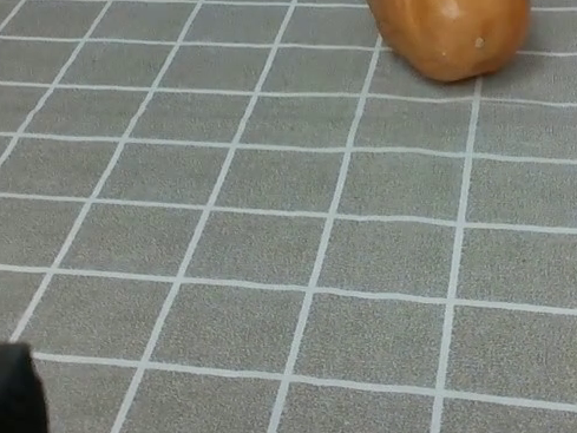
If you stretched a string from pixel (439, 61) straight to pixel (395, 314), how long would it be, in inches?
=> Roughly 4.8 inches.
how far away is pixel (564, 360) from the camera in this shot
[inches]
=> Roughly 12.6 inches.
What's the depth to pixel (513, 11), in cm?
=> Roughly 41.0 centimetres.
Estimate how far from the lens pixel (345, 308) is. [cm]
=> Roughly 34.4 centimetres.
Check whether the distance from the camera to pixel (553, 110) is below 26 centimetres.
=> No.
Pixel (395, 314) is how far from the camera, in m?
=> Roughly 0.340 metres.
